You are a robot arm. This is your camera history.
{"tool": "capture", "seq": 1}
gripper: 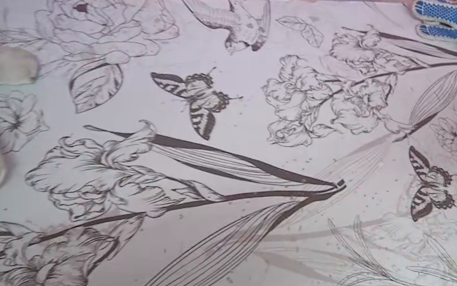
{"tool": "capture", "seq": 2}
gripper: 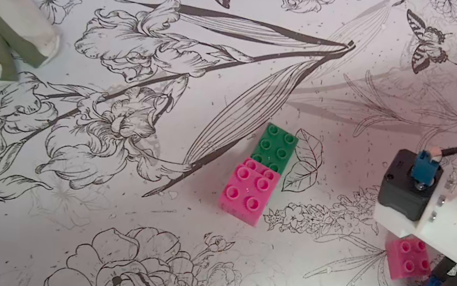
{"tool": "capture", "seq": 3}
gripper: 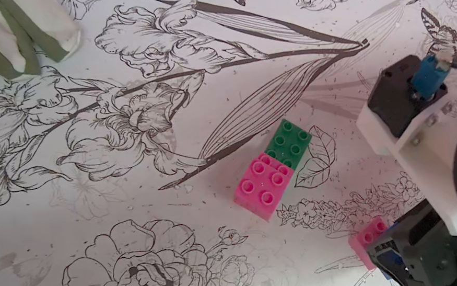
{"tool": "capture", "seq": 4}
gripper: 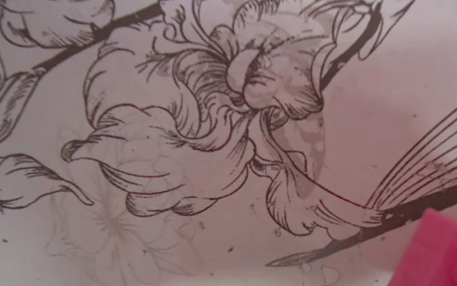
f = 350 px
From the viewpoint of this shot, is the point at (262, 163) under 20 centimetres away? Yes
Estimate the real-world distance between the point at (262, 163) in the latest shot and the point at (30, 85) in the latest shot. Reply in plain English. The direct distance between the point at (262, 163) in the latest shot and the point at (30, 85) in the latest shot works out to 8.2 centimetres.
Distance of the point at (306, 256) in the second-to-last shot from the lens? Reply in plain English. In camera coordinates, the point at (306, 256) in the second-to-last shot has a depth of 29.1 centimetres.
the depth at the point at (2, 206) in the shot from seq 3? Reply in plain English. The distance between the camera and the point at (2, 206) in the shot from seq 3 comes out to 31.3 centimetres.
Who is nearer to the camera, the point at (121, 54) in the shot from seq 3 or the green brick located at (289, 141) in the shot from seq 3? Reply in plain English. Comparing the point at (121, 54) in the shot from seq 3 with the green brick located at (289, 141) in the shot from seq 3, the nearer to the camera is the green brick located at (289, 141) in the shot from seq 3.
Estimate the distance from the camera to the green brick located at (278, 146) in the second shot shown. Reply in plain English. Along the camera's viewing axis, the green brick located at (278, 146) in the second shot shown is 31.7 centimetres out.
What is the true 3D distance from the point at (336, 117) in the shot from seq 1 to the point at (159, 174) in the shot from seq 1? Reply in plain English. The real-world distance between the point at (336, 117) in the shot from seq 1 and the point at (159, 174) in the shot from seq 1 is approximately 19.6 centimetres.
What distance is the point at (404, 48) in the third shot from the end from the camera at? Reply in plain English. The camera is separated from the point at (404, 48) in the third shot from the end by 40.1 centimetres.
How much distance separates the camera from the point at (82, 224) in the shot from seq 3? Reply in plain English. The point at (82, 224) in the shot from seq 3 sits 30.6 centimetres from the camera.
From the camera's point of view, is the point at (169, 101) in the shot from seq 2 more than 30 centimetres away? Yes
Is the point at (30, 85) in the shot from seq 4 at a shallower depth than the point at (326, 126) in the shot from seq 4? No
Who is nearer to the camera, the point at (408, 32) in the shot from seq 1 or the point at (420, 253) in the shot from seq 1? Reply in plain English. Out of the point at (408, 32) in the shot from seq 1 and the point at (420, 253) in the shot from seq 1, closest to the camera is the point at (420, 253) in the shot from seq 1.
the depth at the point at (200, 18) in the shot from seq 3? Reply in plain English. The camera sees the point at (200, 18) in the shot from seq 3 at a depth of 39.9 centimetres.
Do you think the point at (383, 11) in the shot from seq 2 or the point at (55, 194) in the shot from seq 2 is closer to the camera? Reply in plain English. From the camera's viewpoint, the closer of the point at (383, 11) in the shot from seq 2 and the point at (55, 194) in the shot from seq 2 is the point at (55, 194) in the shot from seq 2.
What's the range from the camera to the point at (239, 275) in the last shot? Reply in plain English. The point at (239, 275) in the last shot lies at roughly 12.9 centimetres from the camera.
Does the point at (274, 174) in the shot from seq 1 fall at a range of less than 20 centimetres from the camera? No
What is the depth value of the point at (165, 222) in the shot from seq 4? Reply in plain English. The point at (165, 222) in the shot from seq 4 appears at a camera distance of 13.5 centimetres.
